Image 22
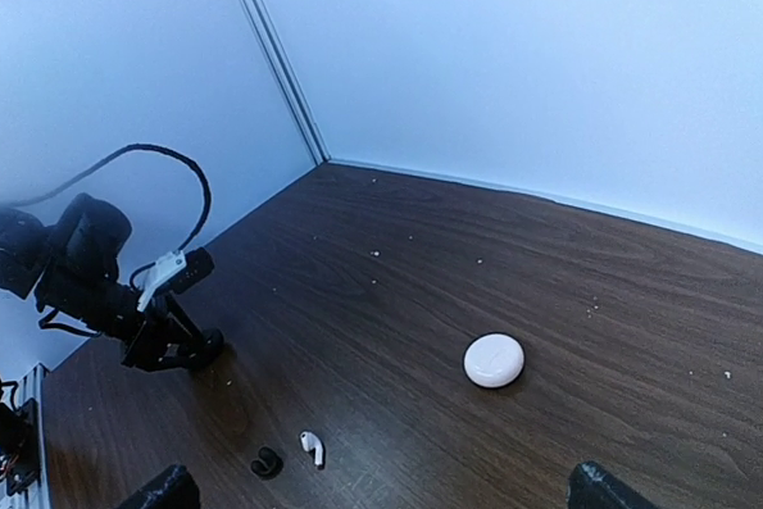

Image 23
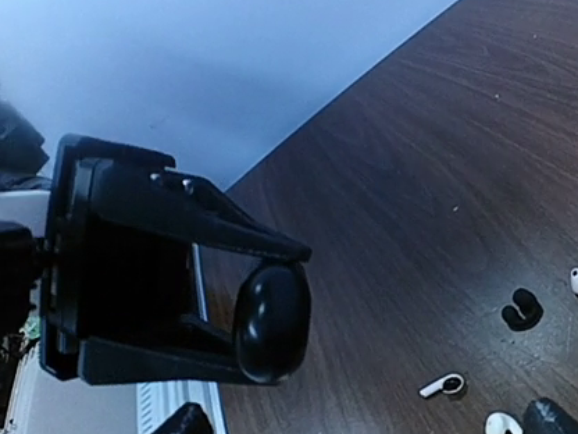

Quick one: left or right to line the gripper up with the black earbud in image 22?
left
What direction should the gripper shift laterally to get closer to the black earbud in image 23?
right
